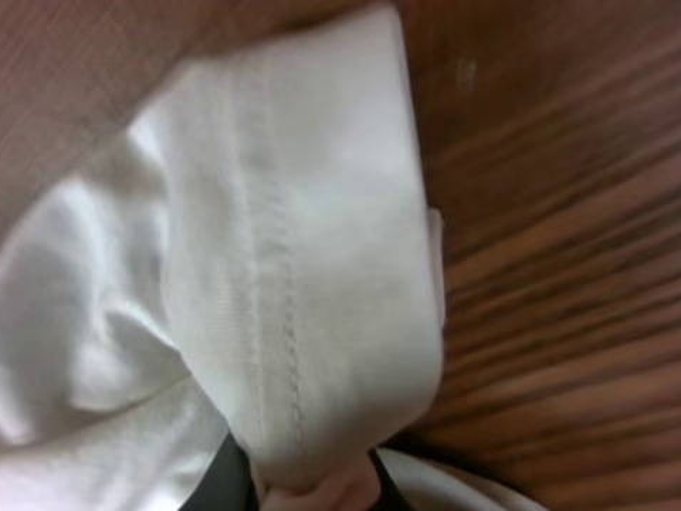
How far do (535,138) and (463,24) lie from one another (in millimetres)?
21

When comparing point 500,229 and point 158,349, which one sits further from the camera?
point 158,349

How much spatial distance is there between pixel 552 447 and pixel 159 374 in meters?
0.090

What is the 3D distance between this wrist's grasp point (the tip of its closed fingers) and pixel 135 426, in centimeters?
5.4

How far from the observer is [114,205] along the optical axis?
10.0 cm

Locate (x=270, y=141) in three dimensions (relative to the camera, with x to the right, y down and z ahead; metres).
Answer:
(-0.013, -0.020, 0.082)

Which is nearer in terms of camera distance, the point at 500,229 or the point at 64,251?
the point at 500,229

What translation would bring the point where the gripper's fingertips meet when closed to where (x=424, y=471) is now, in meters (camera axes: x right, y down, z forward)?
(0.026, 0.012, 0.006)

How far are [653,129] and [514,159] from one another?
0.061ft

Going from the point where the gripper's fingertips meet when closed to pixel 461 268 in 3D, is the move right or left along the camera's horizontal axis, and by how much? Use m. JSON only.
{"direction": "right", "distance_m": 0.030}

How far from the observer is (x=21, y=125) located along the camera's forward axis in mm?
101

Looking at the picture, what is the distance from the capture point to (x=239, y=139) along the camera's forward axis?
8.3 centimetres

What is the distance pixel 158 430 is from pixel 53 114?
0.082 m

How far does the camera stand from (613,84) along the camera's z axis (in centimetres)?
6.8

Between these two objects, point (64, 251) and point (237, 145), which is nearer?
point (237, 145)

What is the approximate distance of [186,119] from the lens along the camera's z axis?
8.5 cm

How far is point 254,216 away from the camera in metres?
0.086

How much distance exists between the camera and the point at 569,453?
94mm

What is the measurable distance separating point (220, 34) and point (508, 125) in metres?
0.052

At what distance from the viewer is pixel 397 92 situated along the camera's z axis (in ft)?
0.243

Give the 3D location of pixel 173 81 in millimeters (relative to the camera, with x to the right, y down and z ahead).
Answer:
(-32, -33, 85)

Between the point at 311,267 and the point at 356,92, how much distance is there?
3.2 cm

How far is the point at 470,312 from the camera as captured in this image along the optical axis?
0.289 feet

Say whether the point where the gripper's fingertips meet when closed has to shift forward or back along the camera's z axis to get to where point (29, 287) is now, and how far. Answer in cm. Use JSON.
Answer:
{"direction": "forward", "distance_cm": 2.3}

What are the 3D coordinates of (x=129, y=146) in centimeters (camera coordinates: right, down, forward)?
(-4.4, -2.3, 9.3)
